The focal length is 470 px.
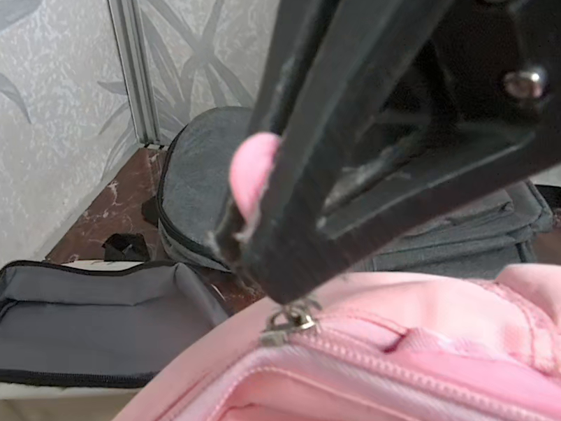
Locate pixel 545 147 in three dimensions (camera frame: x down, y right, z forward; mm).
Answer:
(-11, 52, 107)

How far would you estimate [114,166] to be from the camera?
0.736m

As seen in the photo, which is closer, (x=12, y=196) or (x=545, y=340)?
(x=545, y=340)

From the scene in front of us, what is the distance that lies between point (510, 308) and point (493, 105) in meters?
0.051

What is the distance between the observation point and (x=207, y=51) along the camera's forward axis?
75.7 cm

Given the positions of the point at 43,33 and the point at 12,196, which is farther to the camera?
the point at 43,33

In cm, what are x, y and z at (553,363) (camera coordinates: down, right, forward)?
(3.4, 6.1, 11.8)

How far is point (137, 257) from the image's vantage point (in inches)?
21.01

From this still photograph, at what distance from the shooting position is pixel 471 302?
0.127 m

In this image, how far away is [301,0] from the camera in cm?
9.9

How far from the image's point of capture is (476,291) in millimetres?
133

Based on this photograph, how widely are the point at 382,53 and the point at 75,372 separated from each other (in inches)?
12.44

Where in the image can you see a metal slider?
[290,324]

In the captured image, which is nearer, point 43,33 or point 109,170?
point 43,33

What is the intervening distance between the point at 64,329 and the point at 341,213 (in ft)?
1.413

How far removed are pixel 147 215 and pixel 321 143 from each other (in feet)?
1.876

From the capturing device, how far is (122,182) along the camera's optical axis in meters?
0.692

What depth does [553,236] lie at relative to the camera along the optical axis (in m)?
0.596
